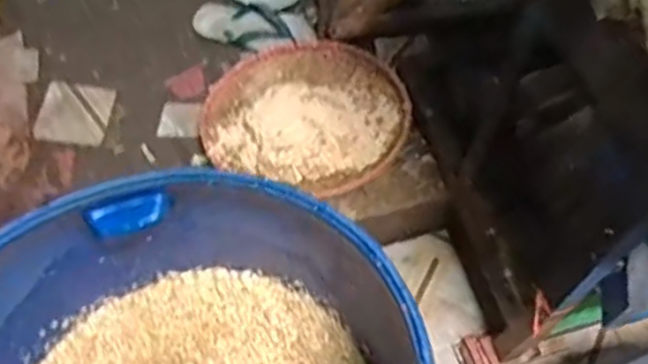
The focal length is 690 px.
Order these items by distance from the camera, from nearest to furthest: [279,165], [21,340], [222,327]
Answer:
[21,340] → [222,327] → [279,165]

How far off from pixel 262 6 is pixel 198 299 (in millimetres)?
667

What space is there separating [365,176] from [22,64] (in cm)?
75.5

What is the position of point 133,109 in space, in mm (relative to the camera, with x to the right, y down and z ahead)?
(-382, -146, 1393)

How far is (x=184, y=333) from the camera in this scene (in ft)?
3.708

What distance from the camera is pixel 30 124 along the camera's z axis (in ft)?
4.549

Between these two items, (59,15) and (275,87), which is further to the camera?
(59,15)

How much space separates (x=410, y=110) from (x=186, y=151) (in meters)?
0.441

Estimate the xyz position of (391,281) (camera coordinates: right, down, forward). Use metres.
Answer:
(0.071, 0.105, 0.732)

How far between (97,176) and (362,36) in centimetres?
58.9

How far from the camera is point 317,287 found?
1.057m

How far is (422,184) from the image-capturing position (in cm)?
129.6

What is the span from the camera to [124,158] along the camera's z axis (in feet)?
4.493

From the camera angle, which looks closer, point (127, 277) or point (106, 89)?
point (127, 277)

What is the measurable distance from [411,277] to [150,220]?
65.7 cm

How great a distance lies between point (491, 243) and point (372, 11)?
1.633 feet

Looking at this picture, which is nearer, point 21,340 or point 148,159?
point 21,340

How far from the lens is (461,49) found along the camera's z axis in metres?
1.340

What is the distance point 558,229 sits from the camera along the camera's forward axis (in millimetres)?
1024

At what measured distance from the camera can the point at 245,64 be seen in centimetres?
143.3

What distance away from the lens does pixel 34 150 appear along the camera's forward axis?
1.342 meters

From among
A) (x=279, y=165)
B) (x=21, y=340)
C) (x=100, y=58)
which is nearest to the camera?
(x=21, y=340)

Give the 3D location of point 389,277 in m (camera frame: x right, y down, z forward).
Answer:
(0.069, 0.101, 0.732)
